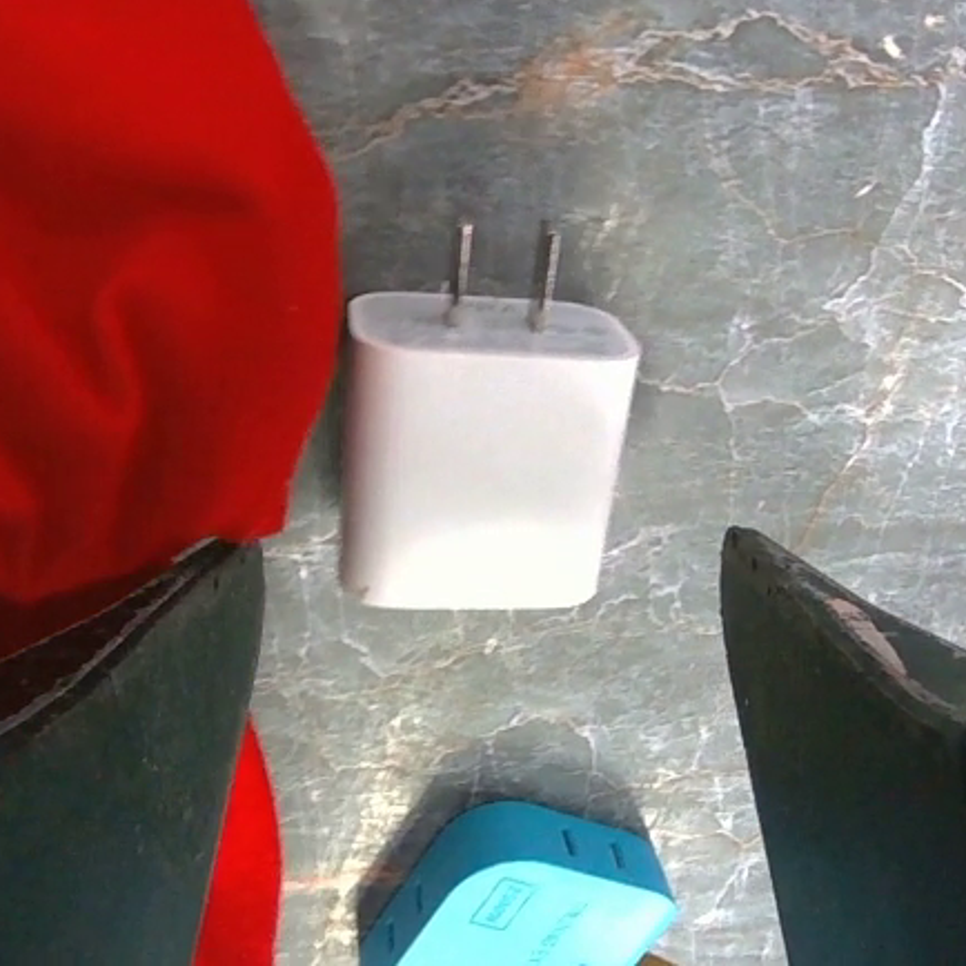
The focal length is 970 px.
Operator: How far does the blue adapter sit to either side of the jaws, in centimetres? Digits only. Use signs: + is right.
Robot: +0.9
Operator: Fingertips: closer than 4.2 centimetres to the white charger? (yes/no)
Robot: Yes.
